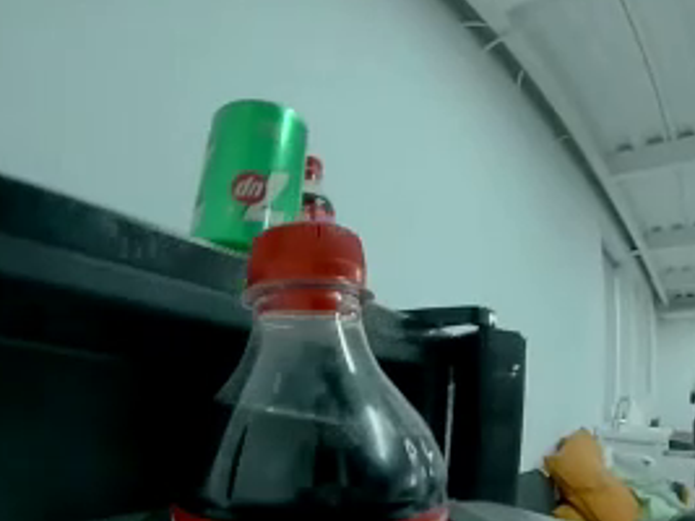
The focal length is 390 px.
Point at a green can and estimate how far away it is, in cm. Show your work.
Pixel: (256, 141)
Edge pixels: (203, 166), (300, 185)
Size in the image = sqrt((300 - 203)**2 + (185 - 166)**2) = 99 px
Physical size ~ 5.6 cm
Distance = focal length * physical size / size in the image = 390 * 5.6 / 99 = 22.1 cm
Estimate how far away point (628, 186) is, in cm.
268.0
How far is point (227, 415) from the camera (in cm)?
7.5
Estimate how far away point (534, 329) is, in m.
1.670
